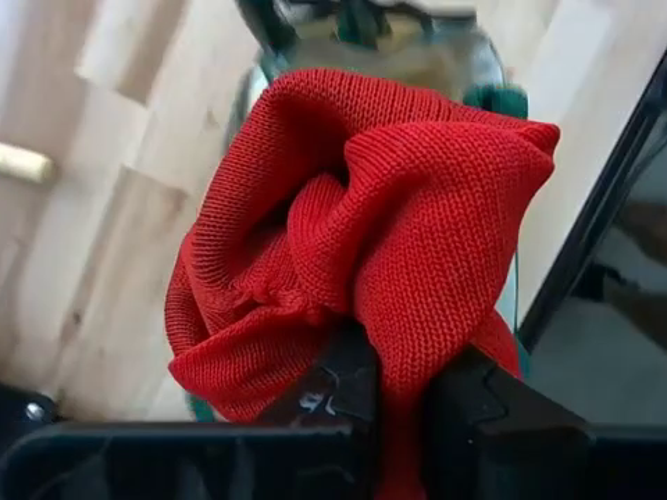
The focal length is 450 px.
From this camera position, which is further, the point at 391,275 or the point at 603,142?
the point at 603,142

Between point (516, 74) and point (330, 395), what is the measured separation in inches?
12.74

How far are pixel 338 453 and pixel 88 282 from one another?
0.314 metres

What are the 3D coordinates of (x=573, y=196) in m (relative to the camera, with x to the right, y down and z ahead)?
(0.188, -0.042, 0.347)

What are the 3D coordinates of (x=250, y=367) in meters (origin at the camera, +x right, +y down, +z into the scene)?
(-0.017, 0.024, 0.092)

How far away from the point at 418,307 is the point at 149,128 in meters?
0.269

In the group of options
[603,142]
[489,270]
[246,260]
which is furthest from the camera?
[603,142]

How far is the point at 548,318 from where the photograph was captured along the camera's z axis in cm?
37.0

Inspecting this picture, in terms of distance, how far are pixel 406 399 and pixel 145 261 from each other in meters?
0.272

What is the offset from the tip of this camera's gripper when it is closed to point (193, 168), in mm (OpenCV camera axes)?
(-104, -74, 190)

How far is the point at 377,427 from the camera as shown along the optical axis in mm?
72

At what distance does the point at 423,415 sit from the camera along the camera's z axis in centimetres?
7.5

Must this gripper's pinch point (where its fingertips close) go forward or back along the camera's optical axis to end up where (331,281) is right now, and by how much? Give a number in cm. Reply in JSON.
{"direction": "back", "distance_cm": 3.0}

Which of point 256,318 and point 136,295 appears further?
point 136,295

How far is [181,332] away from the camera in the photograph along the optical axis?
103 mm

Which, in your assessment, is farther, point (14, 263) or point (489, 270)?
point (14, 263)

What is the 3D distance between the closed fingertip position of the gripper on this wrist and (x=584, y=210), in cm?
31.0

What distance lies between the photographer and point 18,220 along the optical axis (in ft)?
0.945

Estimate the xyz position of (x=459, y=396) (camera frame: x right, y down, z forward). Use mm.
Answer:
(18, 21, 63)

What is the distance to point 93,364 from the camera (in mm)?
314

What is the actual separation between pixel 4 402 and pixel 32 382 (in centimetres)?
2.2

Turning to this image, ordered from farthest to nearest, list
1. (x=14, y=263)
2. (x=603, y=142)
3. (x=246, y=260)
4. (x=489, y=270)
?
1. (x=603, y=142)
2. (x=14, y=263)
3. (x=246, y=260)
4. (x=489, y=270)

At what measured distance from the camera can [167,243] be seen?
306 millimetres

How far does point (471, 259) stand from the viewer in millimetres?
70

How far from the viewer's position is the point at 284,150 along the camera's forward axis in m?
0.086

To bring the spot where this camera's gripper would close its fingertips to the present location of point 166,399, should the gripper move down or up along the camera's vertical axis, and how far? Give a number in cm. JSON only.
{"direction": "down", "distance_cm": 8.9}

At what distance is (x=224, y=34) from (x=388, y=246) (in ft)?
0.858
